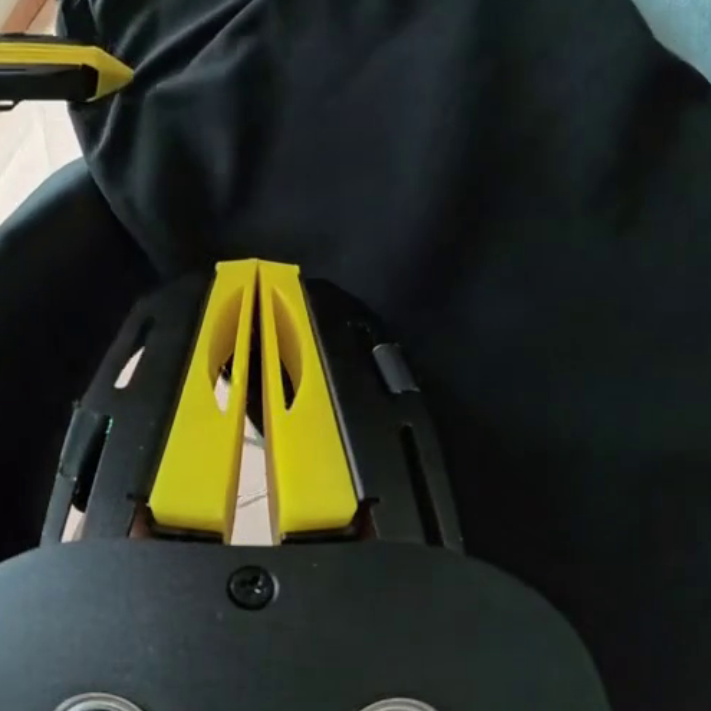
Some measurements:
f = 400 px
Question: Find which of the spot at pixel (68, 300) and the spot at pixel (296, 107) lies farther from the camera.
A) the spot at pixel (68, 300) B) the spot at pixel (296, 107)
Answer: A)

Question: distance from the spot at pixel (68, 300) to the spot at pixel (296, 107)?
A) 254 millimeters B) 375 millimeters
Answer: A)

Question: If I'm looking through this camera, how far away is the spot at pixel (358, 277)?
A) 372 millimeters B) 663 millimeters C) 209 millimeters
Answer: C)

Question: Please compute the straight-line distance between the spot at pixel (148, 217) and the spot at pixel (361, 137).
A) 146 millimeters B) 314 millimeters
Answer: A)

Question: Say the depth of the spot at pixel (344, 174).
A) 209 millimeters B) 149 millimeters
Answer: A)

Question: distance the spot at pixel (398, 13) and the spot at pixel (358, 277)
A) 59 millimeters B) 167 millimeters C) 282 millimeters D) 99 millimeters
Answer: B)

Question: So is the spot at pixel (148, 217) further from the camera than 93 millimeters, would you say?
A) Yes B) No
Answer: A)

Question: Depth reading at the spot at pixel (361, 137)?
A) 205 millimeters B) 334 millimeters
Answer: A)

